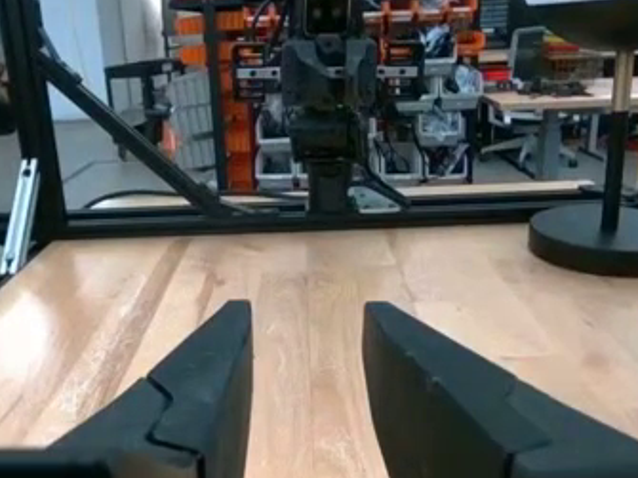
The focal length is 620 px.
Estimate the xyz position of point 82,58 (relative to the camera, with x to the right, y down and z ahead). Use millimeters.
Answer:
(-1912, -1463, 4752)

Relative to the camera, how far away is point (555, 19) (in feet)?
1.947

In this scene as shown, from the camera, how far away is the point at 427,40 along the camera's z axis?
7.132 ft

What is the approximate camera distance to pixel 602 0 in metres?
0.543

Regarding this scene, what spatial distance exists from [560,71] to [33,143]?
2.381 meters

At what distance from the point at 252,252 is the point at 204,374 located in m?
0.628

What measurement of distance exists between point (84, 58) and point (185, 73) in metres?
2.456

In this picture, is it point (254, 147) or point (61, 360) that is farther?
point (254, 147)

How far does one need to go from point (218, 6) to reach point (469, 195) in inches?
77.27

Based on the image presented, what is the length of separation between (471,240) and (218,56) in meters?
2.019

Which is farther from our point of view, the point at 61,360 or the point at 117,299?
the point at 117,299

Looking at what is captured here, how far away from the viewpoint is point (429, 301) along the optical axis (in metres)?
0.569

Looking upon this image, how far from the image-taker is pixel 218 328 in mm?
90

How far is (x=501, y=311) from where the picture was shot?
55.1cm

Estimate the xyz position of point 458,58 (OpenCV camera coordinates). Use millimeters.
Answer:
(482, -641, 2230)

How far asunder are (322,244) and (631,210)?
0.338 metres

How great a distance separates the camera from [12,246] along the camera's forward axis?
66.7cm

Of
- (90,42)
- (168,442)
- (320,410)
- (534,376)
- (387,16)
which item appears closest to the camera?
(168,442)

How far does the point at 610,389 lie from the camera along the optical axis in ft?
1.444

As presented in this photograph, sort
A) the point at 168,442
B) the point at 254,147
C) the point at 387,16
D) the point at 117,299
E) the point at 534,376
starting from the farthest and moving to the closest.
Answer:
the point at 254,147, the point at 387,16, the point at 117,299, the point at 534,376, the point at 168,442

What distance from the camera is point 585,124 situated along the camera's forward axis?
14.716 ft

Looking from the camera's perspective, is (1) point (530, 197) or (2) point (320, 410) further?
(1) point (530, 197)

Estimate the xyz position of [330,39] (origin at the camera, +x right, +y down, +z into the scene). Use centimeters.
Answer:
(0.9, -19.2, 59.0)
